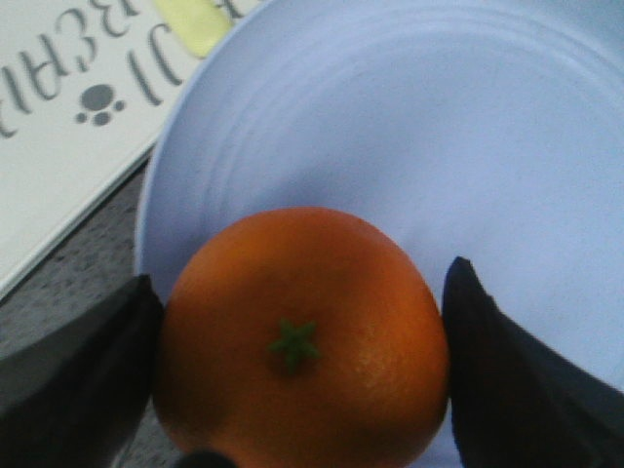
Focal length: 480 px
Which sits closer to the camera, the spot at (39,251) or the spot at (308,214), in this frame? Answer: The spot at (308,214) is closer.
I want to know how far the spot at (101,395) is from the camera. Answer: Depth: 0.084 metres.
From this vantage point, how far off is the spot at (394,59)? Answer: 0.208 metres, roughly.
